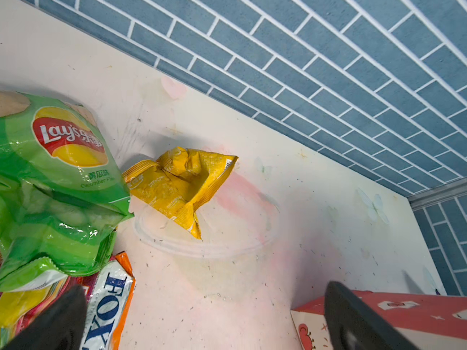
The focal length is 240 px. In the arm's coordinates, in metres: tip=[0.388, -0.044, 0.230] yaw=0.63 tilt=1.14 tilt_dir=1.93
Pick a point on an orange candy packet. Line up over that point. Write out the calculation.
Orange candy packet: pixel (104, 303)
Going straight down, the gripper lands at: (104, 317)
Error right in the image ≈ -0.001 m
Error up in the image ≈ 0.011 m
Image right, in the arm's axes = (cos(yaw), sin(yaw)) = (cos(0.63), sin(0.63)) = (0.808, 0.589)
Image up, in the arm's axes = (-sin(yaw), cos(yaw)) = (-0.589, 0.808)
Move = error right × image right + error up × image up = -0.001 × (0.808, 0.589) + 0.011 × (-0.589, 0.808) = (-0.007, 0.008) m
New position = tip + move = (0.388, -0.044) + (-0.007, 0.008) = (0.381, -0.036) m
Distance to move = √((-0.007)² + 0.008²) = 0.011 m
Lined up before moving (within 0.02 m)? 0.011 < 0.02, so yes
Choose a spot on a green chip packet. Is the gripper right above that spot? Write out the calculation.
Green chip packet: pixel (46, 186)
Going straight down, the gripper lands at: (104, 317)
Error right in the image ≈ -0.074 m
Error up in the image ≈ 0.087 m
Image right, in the arm's axes = (cos(yaw), sin(yaw)) = (cos(0.63), sin(0.63)) = (0.808, 0.589)
Image up, in the arm's axes = (-sin(yaw), cos(yaw)) = (-0.589, 0.808)
Move = error right × image right + error up × image up = -0.074 × (0.808, 0.589) + 0.087 × (-0.589, 0.808) = (-0.111, 0.027) m
New position = tip + move = (0.388, -0.044) + (-0.111, 0.027) = (0.277, -0.017) m
Distance to move = √((-0.111)² + 0.027²) = 0.114 m
Lined up (within 0.02 m)? 0.114 ≥ 0.02, so no
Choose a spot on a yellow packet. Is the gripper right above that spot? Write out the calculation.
Yellow packet: pixel (182, 186)
Going straight down, the gripper lands at: (104, 317)
Error right in the image ≈ 0.065 m
Error up in the image ≈ 0.132 m
Image right, in the arm's axes = (cos(yaw), sin(yaw)) = (cos(0.63), sin(0.63)) = (0.808, 0.589)
Image up, in the arm's axes = (-sin(yaw), cos(yaw)) = (-0.589, 0.808)
Move = error right × image right + error up × image up = 0.065 × (0.808, 0.589) + 0.132 × (-0.589, 0.808) = (-0.025, 0.145) m
New position = tip + move = (0.388, -0.044) + (-0.025, 0.145) = (0.363, 0.101) m
Distance to move = √((-0.025)² + 0.145²) = 0.147 m
Lined up (within 0.02 m)? 0.147 ≥ 0.02, so no
